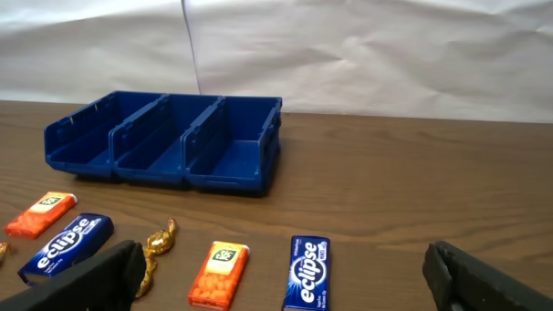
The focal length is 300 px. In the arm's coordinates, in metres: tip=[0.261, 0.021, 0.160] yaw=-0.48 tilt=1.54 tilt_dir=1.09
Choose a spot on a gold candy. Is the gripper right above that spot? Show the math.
Gold candy: pixel (161, 239)
Where the gripper would land: below the image
Gap right in the image: about -0.139 m
Gap up in the image: about 0.150 m
Image right, in the arm's axes = (cos(yaw), sin(yaw)) = (cos(-0.48), sin(-0.48)) = (0.887, -0.462)
Image up, in the arm's axes = (-sin(yaw), cos(yaw)) = (0.462, 0.887)
Move = gap right * image right + gap up * image up = -0.139 * (0.887, -0.462) + 0.150 * (0.462, 0.887) = (-0.054, 0.197) m
Goal = tip + move = (0.261, 0.021) + (-0.054, 0.197) = (0.207, 0.218) m
Length of the move = sqrt((-0.054)^2 + 0.197^2) = 0.204 m
Lined up (within 0.02 m)? 0.204 >= 0.02, so no
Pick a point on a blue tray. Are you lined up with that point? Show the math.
Blue tray: pixel (147, 138)
Where the gripper would land: below the image
Gap right in the image: about -0.217 m
Gap up in the image: about 0.317 m
Image right, in the arm's axes = (cos(yaw), sin(yaw)) = (cos(-0.48), sin(-0.48)) = (0.887, -0.462)
Image up, in the arm's axes = (-sin(yaw), cos(yaw)) = (0.462, 0.887)
Move = gap right * image right + gap up * image up = -0.217 * (0.887, -0.462) + 0.317 * (0.462, 0.887) = (-0.046, 0.381) m
Goal = tip + move = (0.261, 0.021) + (-0.046, 0.381) = (0.215, 0.402) m
Length of the move = sqrt((-0.046)^2 + 0.381^2) = 0.384 m
Lined up (within 0.02 m)? 0.384 >= 0.02, so no
